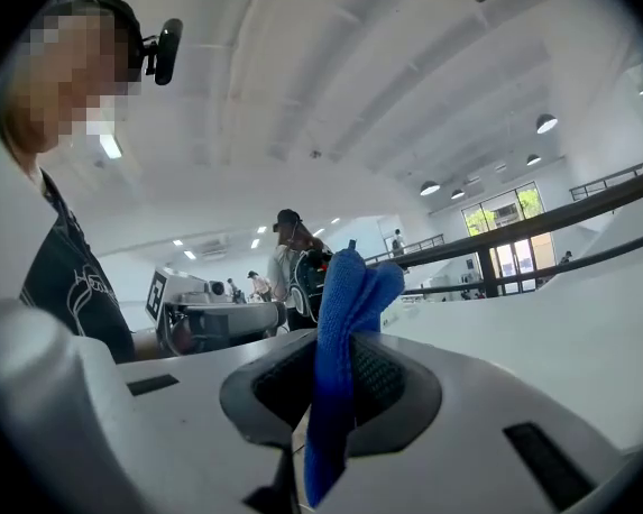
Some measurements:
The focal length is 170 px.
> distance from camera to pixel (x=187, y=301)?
6.9 in
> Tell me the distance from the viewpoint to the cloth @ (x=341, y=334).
3.8 in
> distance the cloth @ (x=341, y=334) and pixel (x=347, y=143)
164.1 in
